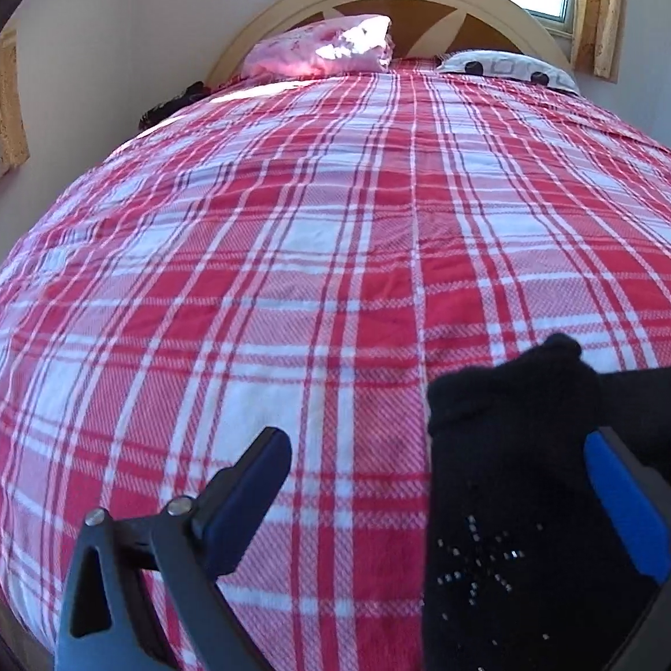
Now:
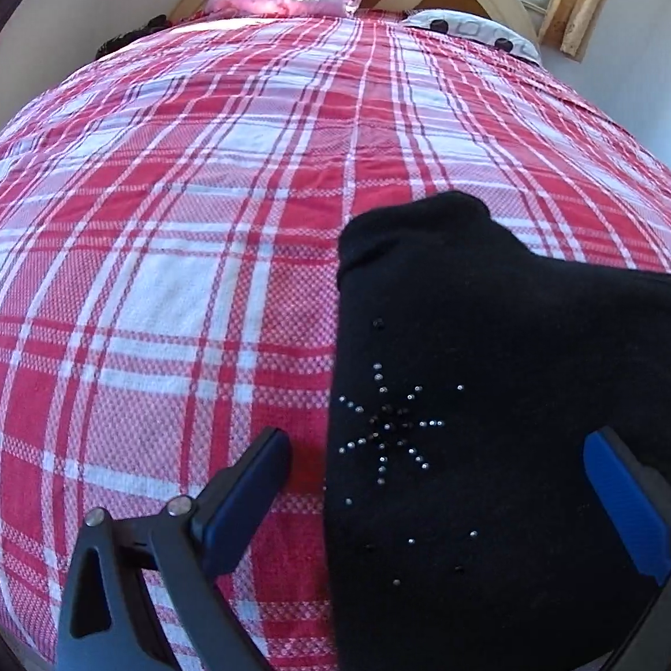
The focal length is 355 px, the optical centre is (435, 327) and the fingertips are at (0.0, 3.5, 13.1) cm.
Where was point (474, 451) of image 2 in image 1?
[552, 568]
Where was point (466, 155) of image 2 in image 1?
[529, 238]
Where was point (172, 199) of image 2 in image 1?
[245, 316]
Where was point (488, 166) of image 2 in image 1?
[552, 249]
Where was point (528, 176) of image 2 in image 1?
[591, 254]
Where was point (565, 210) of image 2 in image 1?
[630, 293]
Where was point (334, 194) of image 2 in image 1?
[405, 304]
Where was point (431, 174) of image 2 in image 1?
[497, 270]
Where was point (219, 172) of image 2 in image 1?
[286, 283]
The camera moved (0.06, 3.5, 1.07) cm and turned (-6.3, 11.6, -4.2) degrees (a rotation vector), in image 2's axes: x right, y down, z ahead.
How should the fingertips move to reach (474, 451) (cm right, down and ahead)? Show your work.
Same point in image 1: (552, 568)
Lens distortion: too large to triangulate
Depth by eye: about 9.5 cm
Right of the camera: about 1.1 cm
Down from the camera: about 3.5 cm
From the fingertips = (right, down, depth) - fingertips = (1.1, 3.5, 9.5) - (0.0, 3.5, 13.1) = (1.1, 0.0, -3.6) cm
If I closed now, would that point be between the fingertips? maybe
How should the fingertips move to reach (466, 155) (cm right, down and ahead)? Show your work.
Same point in image 1: (529, 238)
Lens distortion: too large to triangulate
Depth by eye: about 23.1 cm
Right of the camera: about 2.3 cm
Down from the camera: about -12.2 cm
From the fingertips = (right, down, depth) - fingertips = (2.3, -12.2, 23.1) - (0.0, 3.5, 13.1) = (2.3, -15.7, 10.0) cm
If I closed now, would that point be between the fingertips? no
